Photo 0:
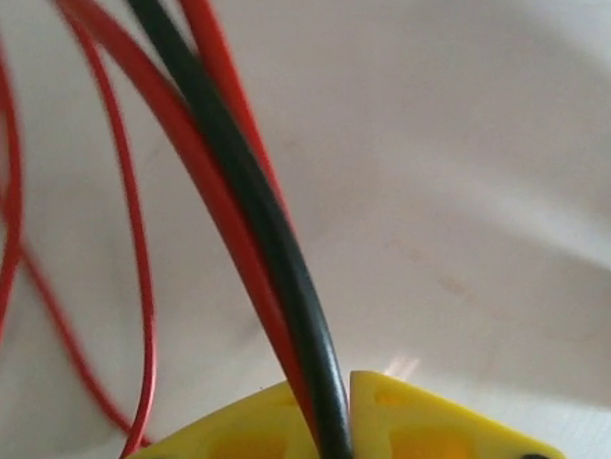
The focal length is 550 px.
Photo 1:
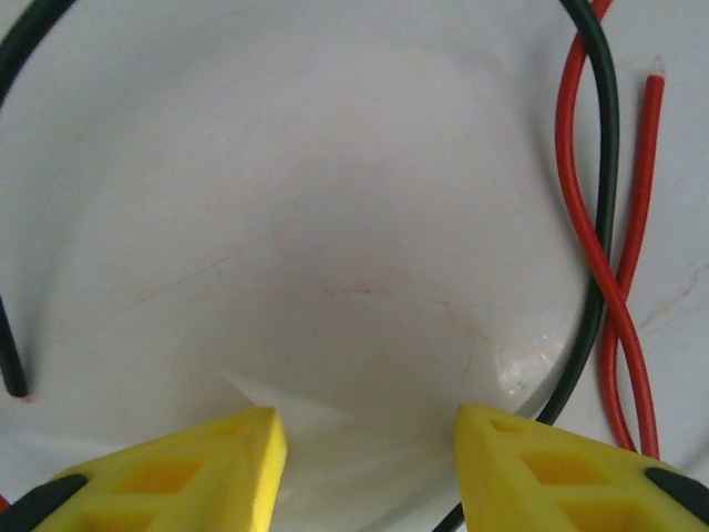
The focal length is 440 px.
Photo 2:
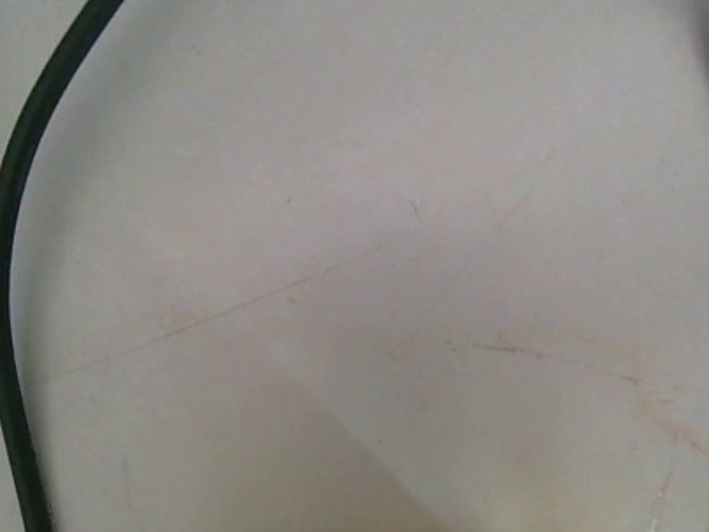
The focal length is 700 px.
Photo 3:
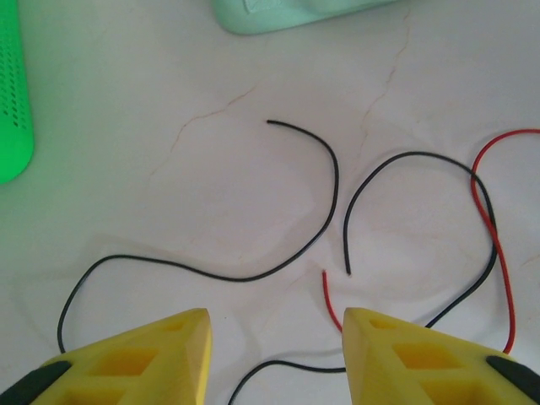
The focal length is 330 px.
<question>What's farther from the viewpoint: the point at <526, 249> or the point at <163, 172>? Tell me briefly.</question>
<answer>That's the point at <163, 172>.</answer>
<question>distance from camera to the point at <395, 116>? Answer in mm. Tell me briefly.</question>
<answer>About 275 millimetres from the camera.</answer>
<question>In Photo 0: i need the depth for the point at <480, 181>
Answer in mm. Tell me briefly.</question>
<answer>About 202 millimetres from the camera.</answer>
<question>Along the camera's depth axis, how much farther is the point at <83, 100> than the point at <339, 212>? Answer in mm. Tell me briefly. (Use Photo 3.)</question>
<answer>My estimate is 55 millimetres.</answer>
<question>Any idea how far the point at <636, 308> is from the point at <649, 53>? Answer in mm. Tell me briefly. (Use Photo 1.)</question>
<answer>Around 52 millimetres, point to point.</answer>
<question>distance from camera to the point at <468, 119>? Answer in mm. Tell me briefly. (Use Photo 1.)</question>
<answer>86 millimetres from the camera.</answer>
